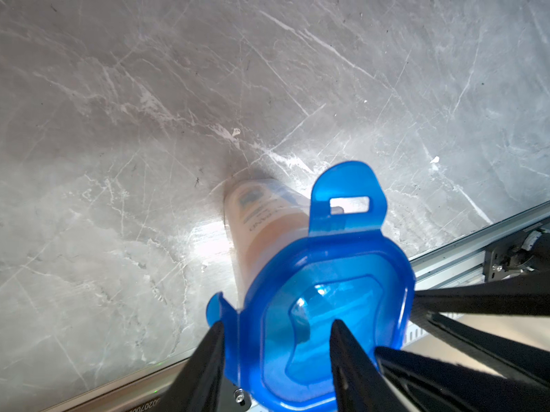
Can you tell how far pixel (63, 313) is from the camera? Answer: About 0.205 m.
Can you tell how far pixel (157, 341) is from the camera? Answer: About 0.238 m.
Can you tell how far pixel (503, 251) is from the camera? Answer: About 0.373 m.
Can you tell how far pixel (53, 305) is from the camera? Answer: About 0.200 m.
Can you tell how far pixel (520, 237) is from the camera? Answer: About 0.377 m.
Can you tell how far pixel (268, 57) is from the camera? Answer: About 0.196 m.
